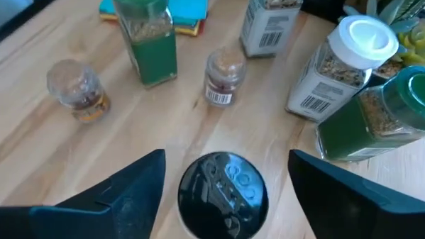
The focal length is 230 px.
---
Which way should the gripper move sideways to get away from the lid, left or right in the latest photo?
Left.

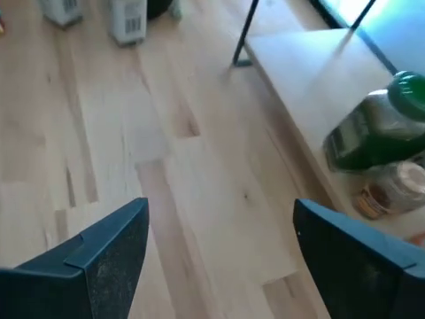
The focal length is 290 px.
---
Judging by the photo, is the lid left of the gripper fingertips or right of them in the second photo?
Right.

